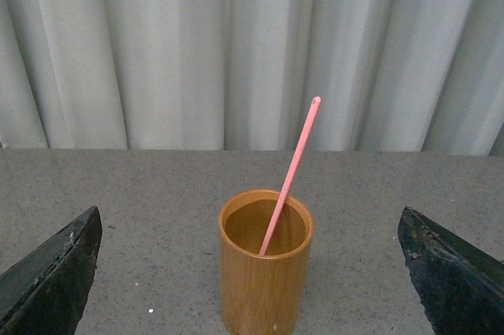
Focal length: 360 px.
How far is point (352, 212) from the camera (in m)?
0.50
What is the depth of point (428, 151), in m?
0.67
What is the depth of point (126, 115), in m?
0.63
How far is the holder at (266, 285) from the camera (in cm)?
30.1
